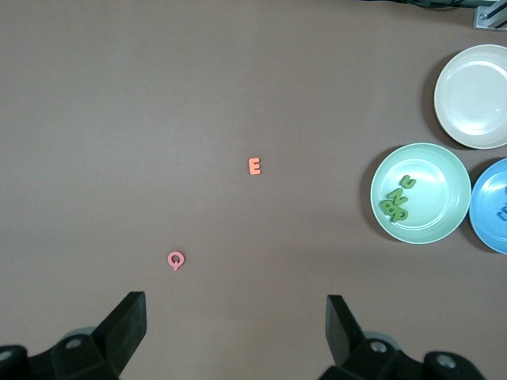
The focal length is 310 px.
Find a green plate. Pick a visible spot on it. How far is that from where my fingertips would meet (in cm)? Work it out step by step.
Where the fingertips would meet: at (236, 309), depth ≈ 16.4 cm
Green plate: at (421, 189), depth ≈ 61.6 cm
Forward = object depth - fingertip depth = 61.6 - 16.4 = 45.2 cm
Right of the fingertips ≈ 34.5 cm
Down from the fingertips ≈ -7.0 cm
Straight-line distance = √(forward² + right² + down²) = √(45.2² + 34.5² + (-7.0)²) = 57.3 cm
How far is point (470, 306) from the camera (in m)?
0.634
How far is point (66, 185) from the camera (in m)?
0.621
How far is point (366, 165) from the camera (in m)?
0.618
